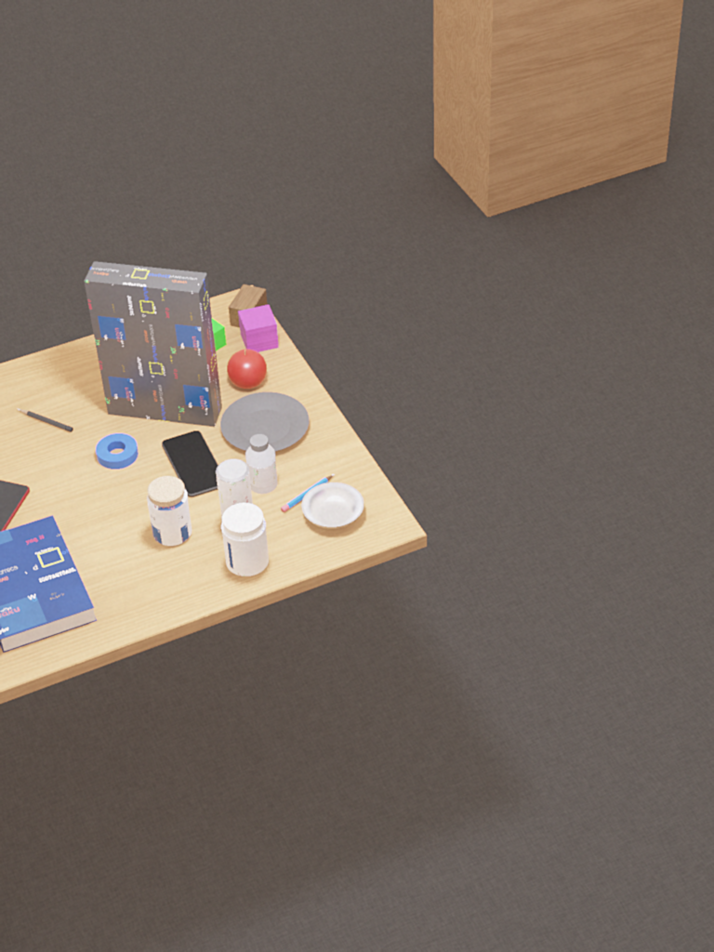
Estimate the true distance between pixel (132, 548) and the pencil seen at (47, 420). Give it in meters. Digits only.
0.35

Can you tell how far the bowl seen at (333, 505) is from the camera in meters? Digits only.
2.95

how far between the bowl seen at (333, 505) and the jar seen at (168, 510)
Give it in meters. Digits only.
0.29

